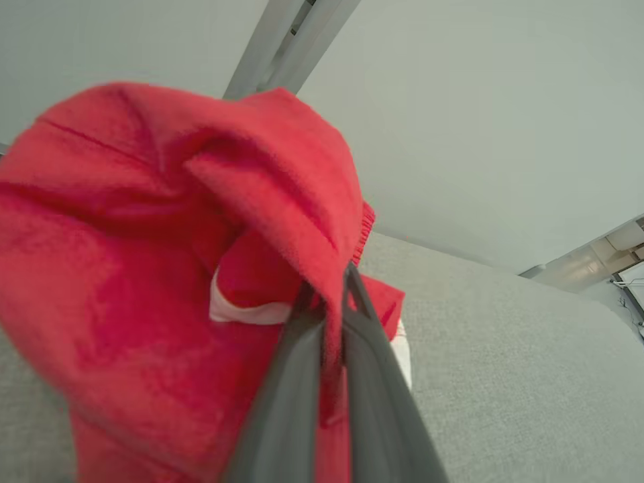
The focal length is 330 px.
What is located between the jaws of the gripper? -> Red fabric
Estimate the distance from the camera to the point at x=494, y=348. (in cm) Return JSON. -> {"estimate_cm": 27.2}
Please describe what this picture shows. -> The picture shows a gripper holding a piece of red fabric with some white parts above a grey surface, with a pale panel behind it.
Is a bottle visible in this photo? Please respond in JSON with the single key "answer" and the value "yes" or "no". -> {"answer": "no"}
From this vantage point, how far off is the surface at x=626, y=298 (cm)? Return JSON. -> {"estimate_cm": 285.9}
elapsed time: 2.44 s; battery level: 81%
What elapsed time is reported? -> The reported elapsed time is 2.44 s.
